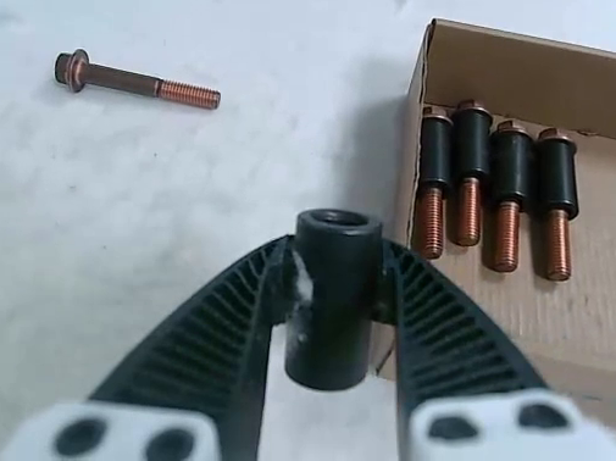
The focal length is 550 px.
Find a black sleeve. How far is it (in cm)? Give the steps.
Location: (329, 303)
Edges: (321, 389), (341, 210)
Apparent size = √((341 − 321)² + (389 − 210)²) = 180 px
Actual size ≈ 4.2 cm
Distance from the camera = focal length × actual size / apparent size = 550 × 4.2 / 180 = 12.8 cm
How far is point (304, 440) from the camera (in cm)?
18.6
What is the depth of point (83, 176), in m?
0.237
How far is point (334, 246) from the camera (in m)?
0.121
